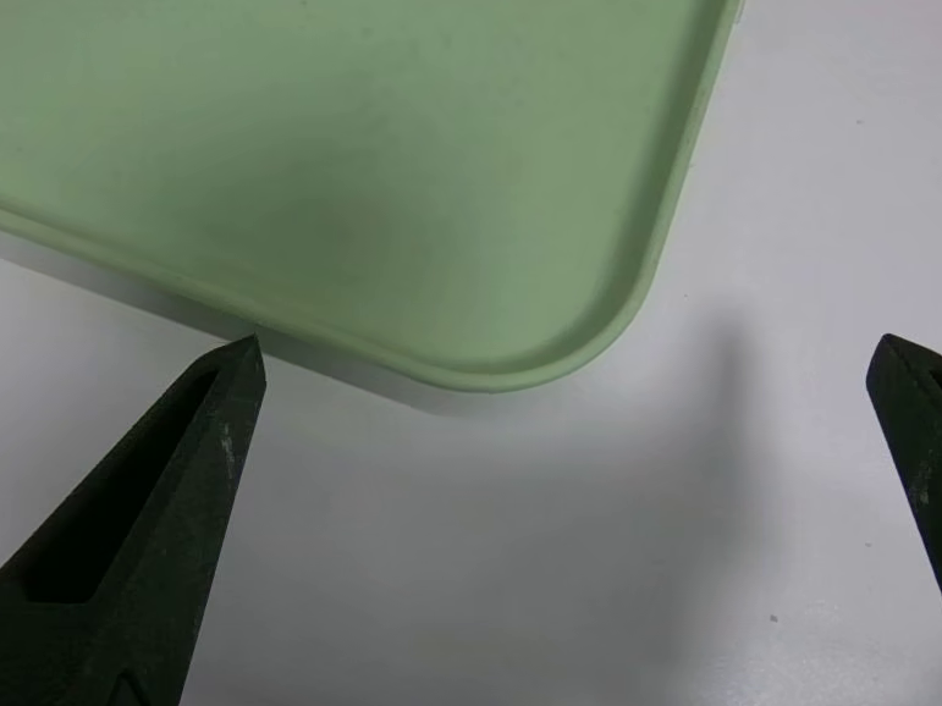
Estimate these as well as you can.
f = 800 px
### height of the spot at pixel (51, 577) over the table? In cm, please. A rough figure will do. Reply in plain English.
It's 8 cm up.

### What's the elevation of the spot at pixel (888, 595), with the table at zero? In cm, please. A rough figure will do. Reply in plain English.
Its height is 0 cm.

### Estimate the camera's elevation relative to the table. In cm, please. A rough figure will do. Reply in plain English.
It's 16 cm up.

